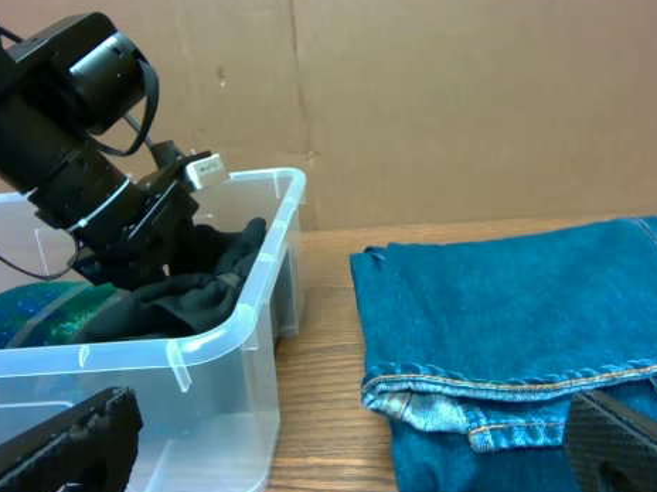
the spot at (210, 113) depth from viewpoint (centimetres): 60.5
closest to lens, the spot at (30, 273) or the spot at (60, 369): spot at (60, 369)
the spot at (128, 224) camera distance (centimetres): 34.4
